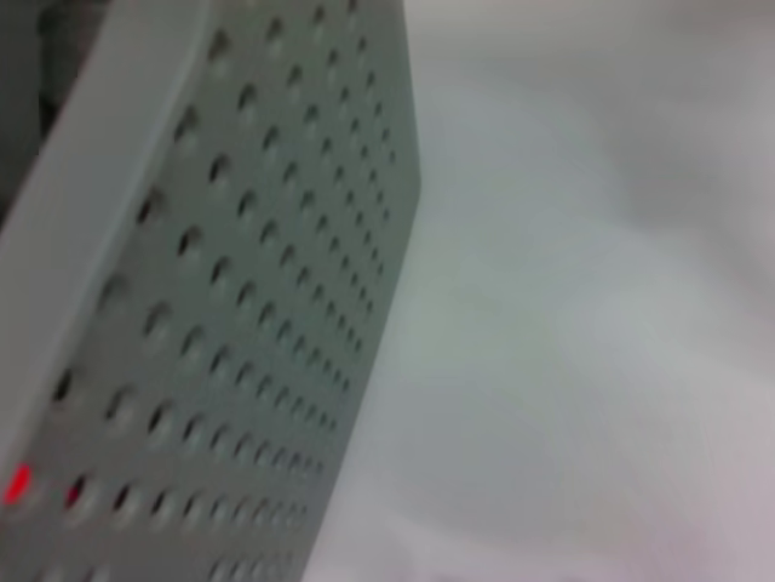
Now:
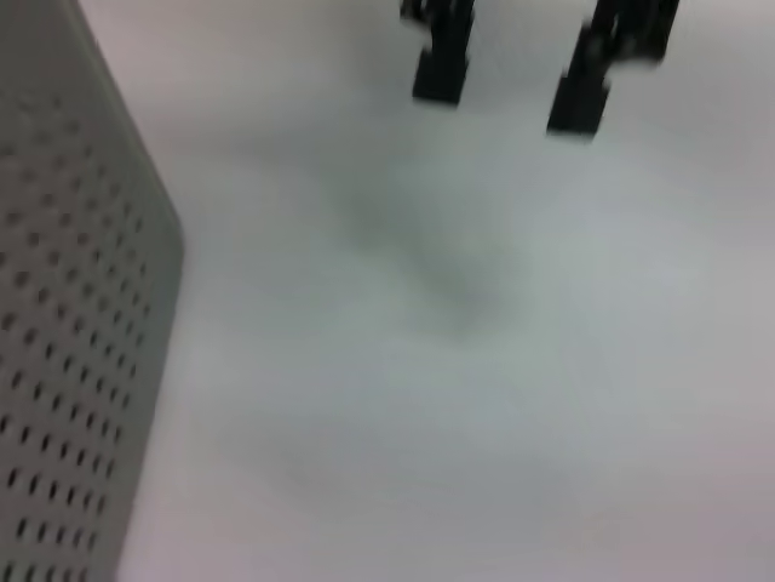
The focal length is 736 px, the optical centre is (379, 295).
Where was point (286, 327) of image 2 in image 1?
[532, 311]
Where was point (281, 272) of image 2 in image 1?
[532, 237]
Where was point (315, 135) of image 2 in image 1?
[597, 57]
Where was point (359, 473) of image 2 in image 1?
[613, 524]
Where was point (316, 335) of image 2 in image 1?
[571, 327]
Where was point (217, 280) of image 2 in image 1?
[449, 236]
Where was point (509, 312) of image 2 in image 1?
out of view
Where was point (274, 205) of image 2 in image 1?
[531, 147]
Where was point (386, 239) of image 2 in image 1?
[683, 211]
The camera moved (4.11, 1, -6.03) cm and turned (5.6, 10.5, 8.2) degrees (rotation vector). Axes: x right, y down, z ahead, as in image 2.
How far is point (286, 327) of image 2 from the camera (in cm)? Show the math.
In image 1: (532, 311)
Lens distortion: small
With the camera's turn undone = (532, 311) rotated by (-5.6, -10.5, -8.2) degrees = (402, 370)
Disparity in x = 402 - 286 = 116 px
Pixels from centre = 402 - 379 = 23 px
Depth = (focal length * move right - pixels from centre * move ahead) / disparity = (736 * 4.11 - 23 * (-6.03)) / 116 = (3024.96 - (-138.69)) / 116 = 3163.65 / 116 = 27.3 cm
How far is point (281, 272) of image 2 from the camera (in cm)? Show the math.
In image 1: (532, 237)
Lens distortion: small
With the camera's turn undone = (532, 237) rotated by (-5.6, -10.5, -8.2) degrees = (391, 298)
Disparity in x = 391 - 281 = 110 px
Pixels from centre = 391 - 379 = 12 px
Depth = (focal length * move right - pixels from centre * move ahead) / disparity = (736 * 4.11 - 12 * (-6.03)) / 110 = (3024.96 - (-72.36)) / 110 = 3097.32 / 110 = 28.2 cm
